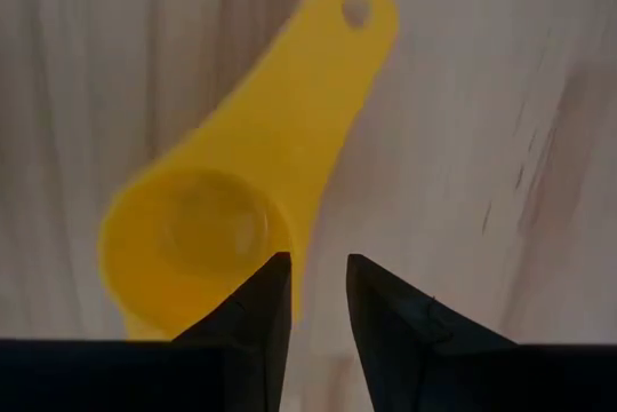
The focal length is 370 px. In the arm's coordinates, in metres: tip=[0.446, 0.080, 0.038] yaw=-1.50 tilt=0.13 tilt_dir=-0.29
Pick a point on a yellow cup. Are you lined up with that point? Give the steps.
Yellow cup: at (224, 218)
Spot straight below the gripper: (313, 235)
Error right in the image ≈ -0.035 m
Error up in the image ≈ 0.009 m
Image right, in the arm's axes = (cos(yaw), sin(yaw)) = (cos(-1.50), sin(-1.50)) = (0.071, -0.997)
Image up, in the arm's axes = (-sin(yaw), cos(yaw)) = (0.997, 0.071)
Move = error right × image right + error up × image up = -0.035 × (0.071, -0.997) + 0.009 × (0.997, 0.071) = (0.006, 0.036) m
Goal = tip + move = (0.446, 0.080) + (0.006, 0.036) = (0.452, 0.116) m
Distance to move = √(0.006² + 0.036²) = 0.036 m
Lined up (within 0.02 m)? 0.036 ≥ 0.02, so no
